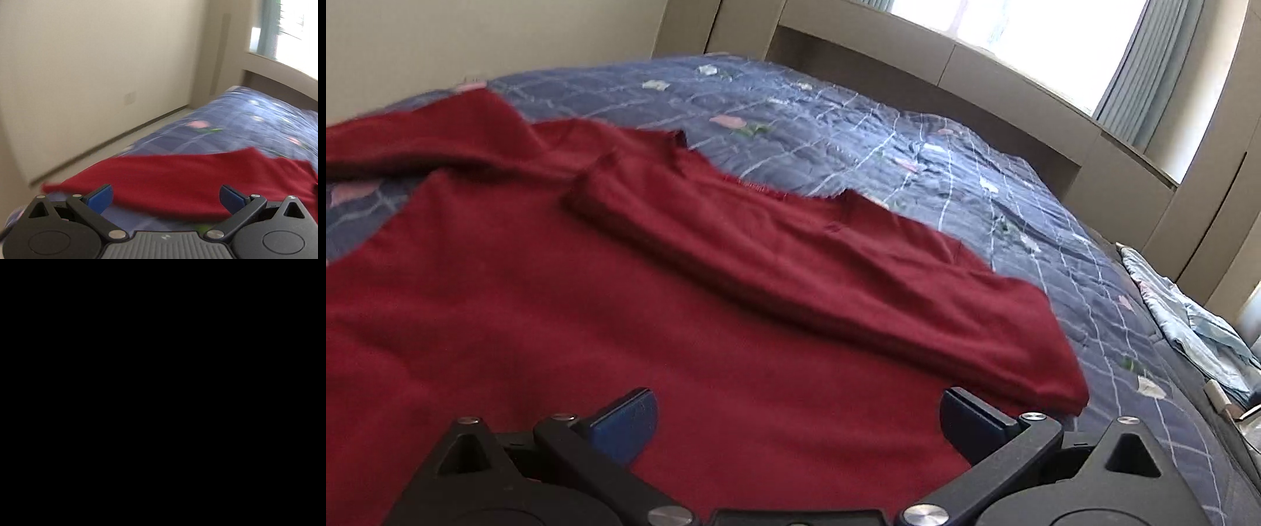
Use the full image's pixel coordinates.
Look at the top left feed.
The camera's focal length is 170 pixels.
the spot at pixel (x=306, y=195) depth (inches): 7.7
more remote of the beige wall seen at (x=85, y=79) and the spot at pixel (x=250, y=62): spot at pixel (x=250, y=62)
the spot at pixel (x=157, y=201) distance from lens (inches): 7.6
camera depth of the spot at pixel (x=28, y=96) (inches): 24.4
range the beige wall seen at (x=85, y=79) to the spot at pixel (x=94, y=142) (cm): 42.6
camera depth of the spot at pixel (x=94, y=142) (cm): 106.5
